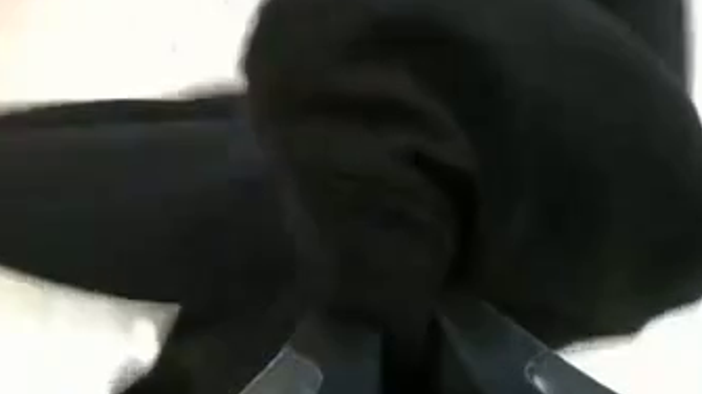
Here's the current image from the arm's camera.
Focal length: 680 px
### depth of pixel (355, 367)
Approximately 7.0 centimetres

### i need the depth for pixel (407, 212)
Approximately 9.9 centimetres

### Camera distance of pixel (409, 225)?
Approximately 9.9 centimetres

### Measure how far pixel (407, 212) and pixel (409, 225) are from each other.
Approximately 0.2 centimetres

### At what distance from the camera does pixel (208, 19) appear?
Approximately 32.1 centimetres

